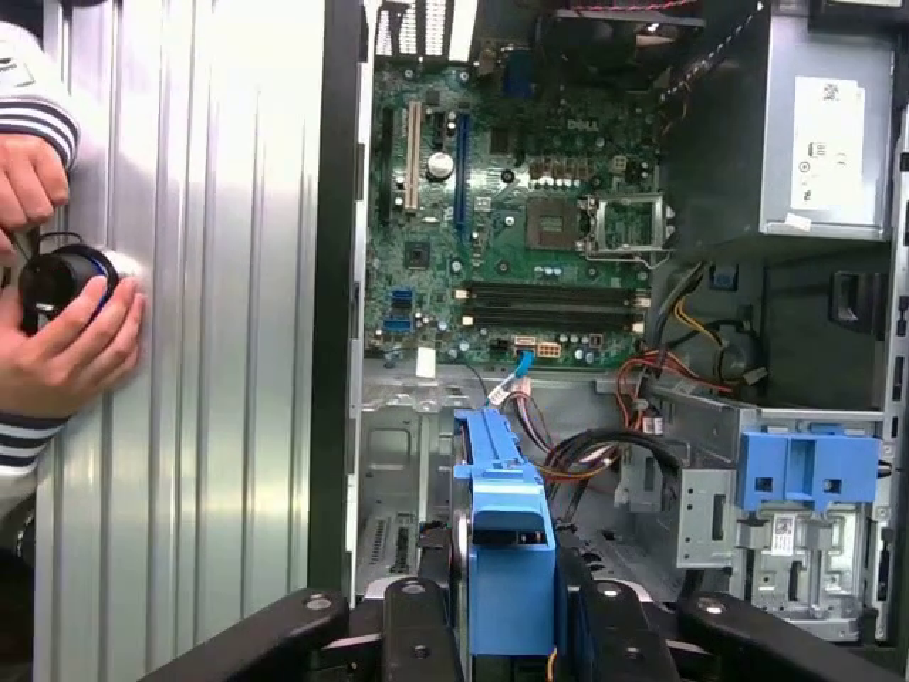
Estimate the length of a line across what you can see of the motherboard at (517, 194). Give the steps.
Physical size ≈ 23.2 cm
Edge pixels: (512, 358), (522, 63)
Apparent size = √((522 - 512)² + (358 - 63)²) = 295 px
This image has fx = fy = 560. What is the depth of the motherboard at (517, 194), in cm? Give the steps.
Distance from the camera = focal length · physical size / apparent size = 560 · 23.2 / 295 = 44.0 cm
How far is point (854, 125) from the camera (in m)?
0.333
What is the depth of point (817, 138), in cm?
33.2
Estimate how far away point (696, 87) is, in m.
0.414
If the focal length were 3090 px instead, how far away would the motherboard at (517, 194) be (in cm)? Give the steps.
Distance from the camera = focal length · physical size / apparent size = 3090 · 23.2 / 295 = 243.0 cm
